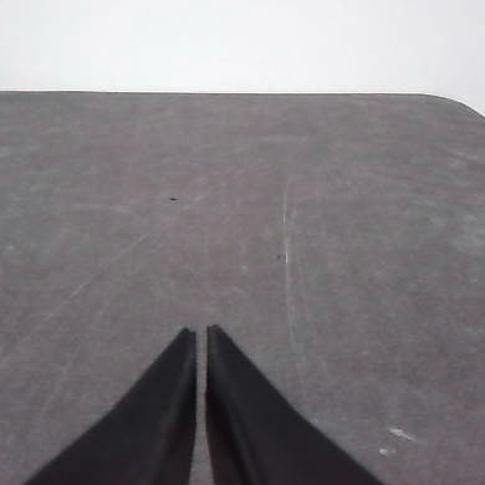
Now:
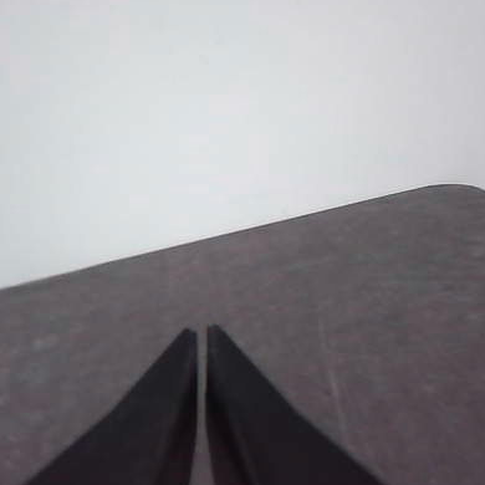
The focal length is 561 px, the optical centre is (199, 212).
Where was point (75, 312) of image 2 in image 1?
[33, 131]
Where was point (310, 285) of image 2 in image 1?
[282, 159]
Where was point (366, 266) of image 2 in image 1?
[342, 154]
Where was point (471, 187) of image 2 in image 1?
[462, 104]
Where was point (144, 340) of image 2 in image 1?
[103, 172]
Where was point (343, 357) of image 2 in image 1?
[302, 230]
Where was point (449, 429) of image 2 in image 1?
[391, 312]
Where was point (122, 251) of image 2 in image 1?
[93, 83]
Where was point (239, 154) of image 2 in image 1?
[241, 8]
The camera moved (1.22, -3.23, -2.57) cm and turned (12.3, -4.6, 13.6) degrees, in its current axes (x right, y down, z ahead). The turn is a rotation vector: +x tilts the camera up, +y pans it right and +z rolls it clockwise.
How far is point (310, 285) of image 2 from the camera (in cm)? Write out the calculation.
Match in image 1: (282, 159)
Lens distortion: small
Without the rotation = (282, 159) rotated by (-12.3, 4.6, -13.6) degrees = (328, 255)
Shift in y = 255 - 285 = -30 px
Pixels from centre = 255 - 212 = 43 px
Depth = (focal length × move down - pixels from centre × move ahead) / shift = (561 × (-3.23) - 43 × (-2.57)) / (-30) = (-1812.03 - (-110.51)) / (-30) = -1701.52 / (-30) = 56.7 cm
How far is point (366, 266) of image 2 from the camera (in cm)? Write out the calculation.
Match in image 1: (342, 154)
Lens distortion: small
Without the rotation = (342, 154) rotated by (-12.3, 4.6, -13.6) degrees = (386, 236)
Shift in y = 236 - 266 = -30 px
Pixels from centre = 236 - 212 = 24 px
Depth = (focal length × move down - pixels from centre × move ahead) / shift = (561 × (-3.23) - 24 × (-2.57)) / (-30) = (-1812.03 - (-61.68)) / (-30) = -1750.35 / (-30) = 58.3 cm
